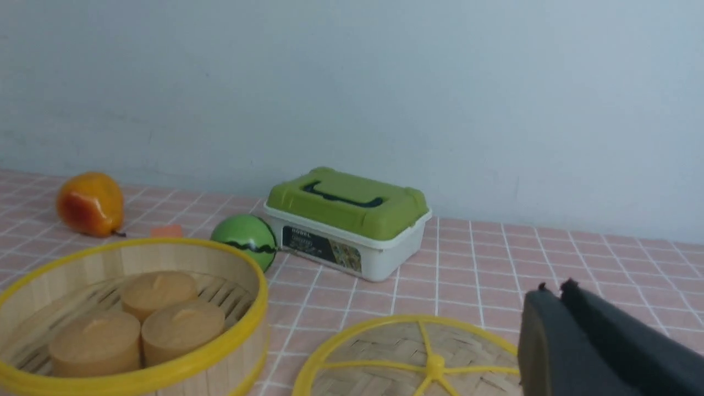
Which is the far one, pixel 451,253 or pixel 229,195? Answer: Pixel 229,195, I'd say.
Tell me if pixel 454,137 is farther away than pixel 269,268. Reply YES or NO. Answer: YES.
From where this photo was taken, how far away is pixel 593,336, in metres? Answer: Estimated at 0.090 m.
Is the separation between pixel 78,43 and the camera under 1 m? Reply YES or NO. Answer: YES.
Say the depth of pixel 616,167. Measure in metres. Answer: I'd estimate 0.725 m.
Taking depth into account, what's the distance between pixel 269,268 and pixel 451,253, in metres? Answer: Roughly 0.244 m.
